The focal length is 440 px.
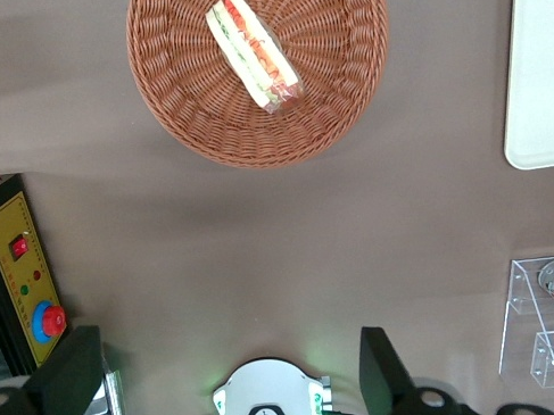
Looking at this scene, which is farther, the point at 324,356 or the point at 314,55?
the point at 324,356

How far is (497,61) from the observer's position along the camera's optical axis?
55.8 centimetres

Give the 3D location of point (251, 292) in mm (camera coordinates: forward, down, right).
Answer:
(691, 132, -39)

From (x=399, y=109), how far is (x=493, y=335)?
0.423 metres

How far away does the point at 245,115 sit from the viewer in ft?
1.847

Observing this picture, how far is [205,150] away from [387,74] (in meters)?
0.251

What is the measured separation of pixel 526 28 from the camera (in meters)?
0.542

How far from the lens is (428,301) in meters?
0.707

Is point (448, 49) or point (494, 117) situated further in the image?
point (494, 117)

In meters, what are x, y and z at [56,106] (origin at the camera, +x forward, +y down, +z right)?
(0.563, -0.133, -0.289)

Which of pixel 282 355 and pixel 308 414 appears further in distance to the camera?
pixel 282 355

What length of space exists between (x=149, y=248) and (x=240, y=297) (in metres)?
0.159

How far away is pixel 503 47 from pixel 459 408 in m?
0.565

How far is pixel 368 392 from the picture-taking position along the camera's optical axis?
13.7 centimetres

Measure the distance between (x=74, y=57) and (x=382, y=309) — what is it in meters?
0.575

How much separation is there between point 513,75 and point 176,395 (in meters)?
0.720

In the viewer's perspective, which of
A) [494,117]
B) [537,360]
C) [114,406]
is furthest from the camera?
[537,360]

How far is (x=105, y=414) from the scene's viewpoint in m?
0.681

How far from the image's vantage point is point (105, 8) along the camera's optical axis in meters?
0.517

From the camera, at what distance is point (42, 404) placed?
0.369 feet

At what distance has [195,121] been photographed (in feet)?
1.798

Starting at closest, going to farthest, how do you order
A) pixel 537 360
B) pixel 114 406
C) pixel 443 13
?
1. pixel 443 13
2. pixel 114 406
3. pixel 537 360

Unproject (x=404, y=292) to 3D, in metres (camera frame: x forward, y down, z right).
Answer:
(0.698, 0.133, 0.199)
